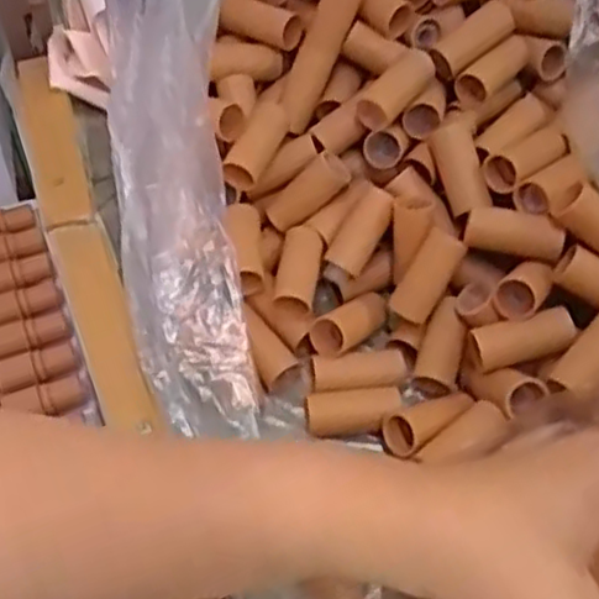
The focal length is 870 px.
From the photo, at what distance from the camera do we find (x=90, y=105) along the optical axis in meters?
0.542

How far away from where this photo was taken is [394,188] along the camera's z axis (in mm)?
446

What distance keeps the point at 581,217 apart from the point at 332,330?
127 mm

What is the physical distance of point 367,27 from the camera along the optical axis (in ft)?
1.540

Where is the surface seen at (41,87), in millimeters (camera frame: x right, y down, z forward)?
(-155, -128, 518)

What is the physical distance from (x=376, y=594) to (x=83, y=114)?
0.346 m

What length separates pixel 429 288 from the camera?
0.428 meters

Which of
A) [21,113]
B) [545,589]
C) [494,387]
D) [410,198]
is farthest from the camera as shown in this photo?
[21,113]

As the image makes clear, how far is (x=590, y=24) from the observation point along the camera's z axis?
0.457 m

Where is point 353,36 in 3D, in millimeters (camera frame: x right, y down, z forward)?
(29, -142, 469)

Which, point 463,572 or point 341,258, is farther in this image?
point 341,258

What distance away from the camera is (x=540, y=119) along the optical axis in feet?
1.504

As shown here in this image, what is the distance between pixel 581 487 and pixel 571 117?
0.240 meters

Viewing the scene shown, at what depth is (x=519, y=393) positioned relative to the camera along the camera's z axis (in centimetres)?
38.6

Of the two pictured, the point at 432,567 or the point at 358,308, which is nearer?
the point at 432,567

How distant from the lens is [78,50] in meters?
0.528

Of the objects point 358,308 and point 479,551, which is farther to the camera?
point 358,308

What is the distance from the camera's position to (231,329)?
40.6cm

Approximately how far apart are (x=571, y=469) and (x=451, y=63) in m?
0.258

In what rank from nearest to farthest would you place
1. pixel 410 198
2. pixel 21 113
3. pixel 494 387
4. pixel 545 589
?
1. pixel 545 589
2. pixel 494 387
3. pixel 410 198
4. pixel 21 113

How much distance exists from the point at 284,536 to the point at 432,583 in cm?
5.2

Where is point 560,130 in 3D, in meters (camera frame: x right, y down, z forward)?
(0.137, -0.089, 0.458)

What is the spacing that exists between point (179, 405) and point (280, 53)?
8.16 inches
